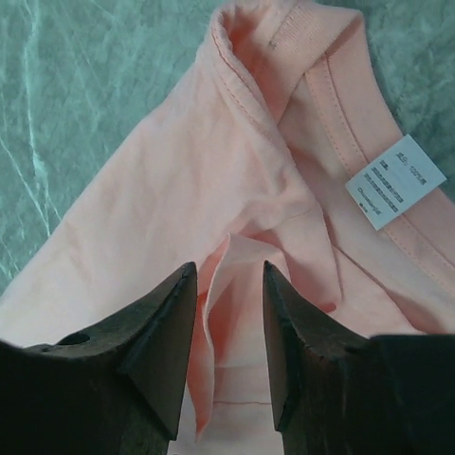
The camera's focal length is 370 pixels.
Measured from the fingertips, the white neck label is 3.3 inches away.
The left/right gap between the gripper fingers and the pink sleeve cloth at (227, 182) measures 0.1 inches to the left.
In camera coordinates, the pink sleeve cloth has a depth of 7.4 inches.
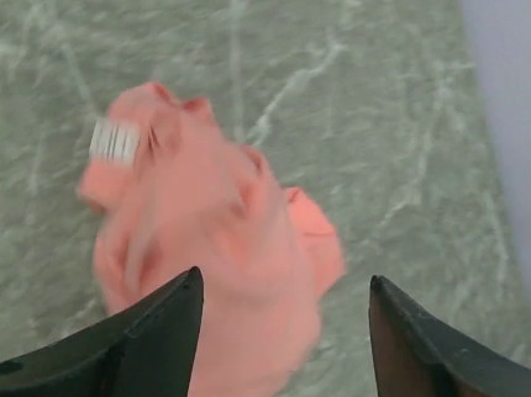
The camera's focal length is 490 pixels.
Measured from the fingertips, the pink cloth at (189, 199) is 6.8 inches away.
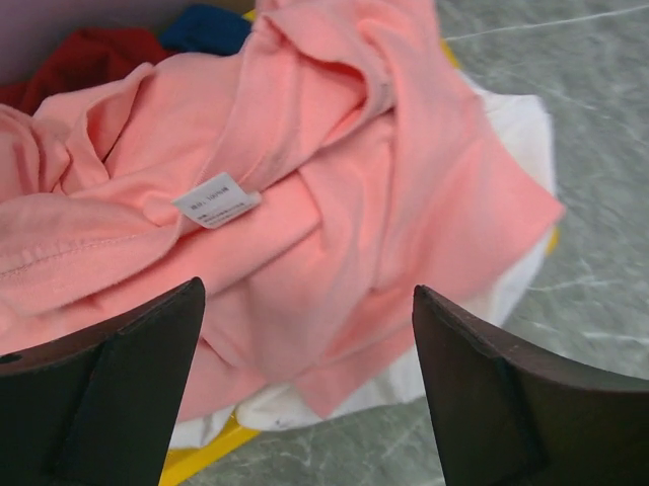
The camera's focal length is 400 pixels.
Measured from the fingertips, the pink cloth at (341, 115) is 3.3 inches away.
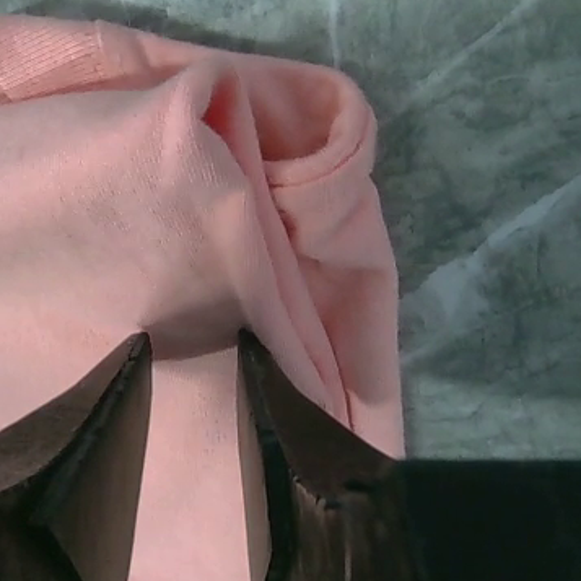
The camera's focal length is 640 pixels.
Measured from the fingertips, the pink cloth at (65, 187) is 1.9 inches away.
